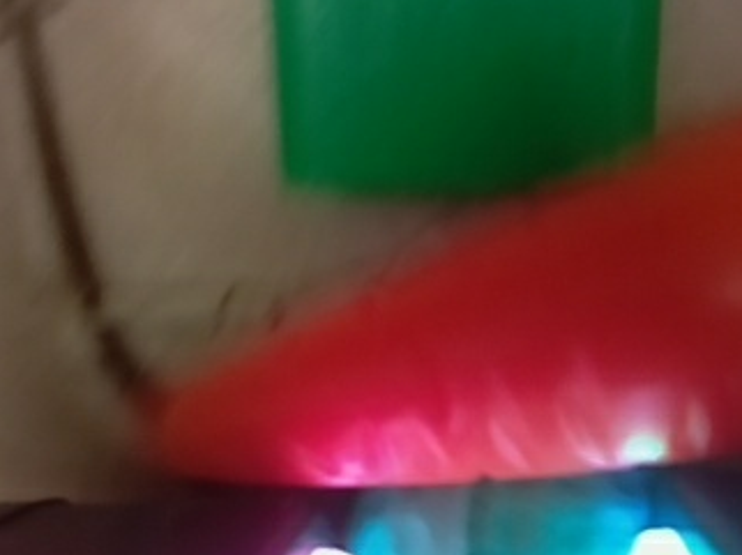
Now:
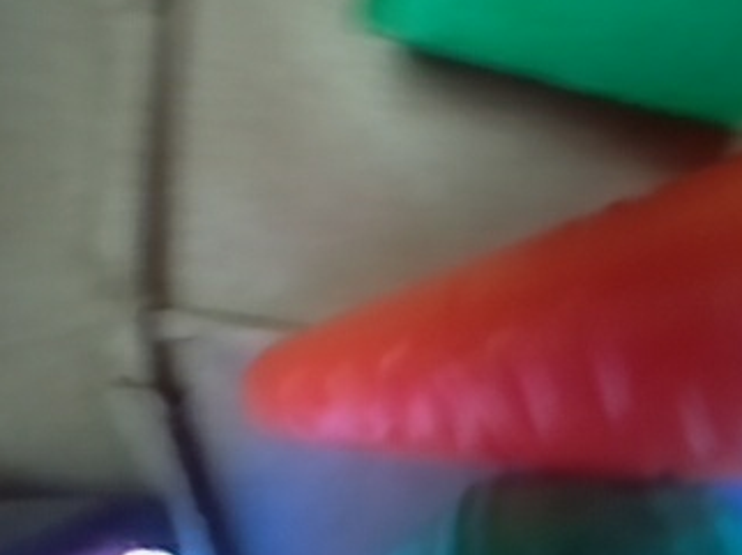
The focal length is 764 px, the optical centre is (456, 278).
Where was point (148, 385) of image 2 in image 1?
[104, 367]
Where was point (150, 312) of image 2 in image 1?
[89, 303]
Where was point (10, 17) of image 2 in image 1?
out of view
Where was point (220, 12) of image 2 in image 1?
[75, 32]
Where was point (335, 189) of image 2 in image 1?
[217, 165]
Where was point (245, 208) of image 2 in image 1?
[144, 197]
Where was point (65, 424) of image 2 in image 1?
[41, 411]
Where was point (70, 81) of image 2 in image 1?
out of view
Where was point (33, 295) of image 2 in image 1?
out of view
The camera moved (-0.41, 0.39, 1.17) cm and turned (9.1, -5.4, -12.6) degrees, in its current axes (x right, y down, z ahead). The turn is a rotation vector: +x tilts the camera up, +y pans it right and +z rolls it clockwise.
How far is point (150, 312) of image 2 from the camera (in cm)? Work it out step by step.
In image 1: (89, 303)
Lens distortion: small
Without the rotation = (89, 303) rotated by (-9.1, 5.4, 12.6) degrees = (161, 350)
Parallax in y = 350 - 312 = 38 px
Pixels from centre = 350 - 278 = 72 px
Depth = (focal length * move down - pixels from centre * move ahead) / parallax = (764 * 0.39 - 72 * 1.17) / 38 = (297.96 - 84.24) / 38 = 213.72 / 38 = 5.6 cm
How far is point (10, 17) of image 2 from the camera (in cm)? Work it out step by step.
In image 1: out of view, so can't triangulate
Depth ≈ 6.2 cm
